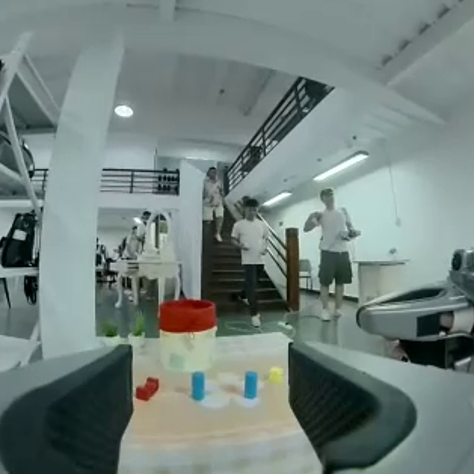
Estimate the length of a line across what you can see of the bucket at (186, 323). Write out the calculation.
True span ≈ 16.2 cm
Edge pixels: (160, 336), (215, 336)
Span in the image = 215 - 160 = 55 px
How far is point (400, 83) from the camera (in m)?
1.662
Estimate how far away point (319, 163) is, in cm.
395.2
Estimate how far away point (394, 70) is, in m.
1.459
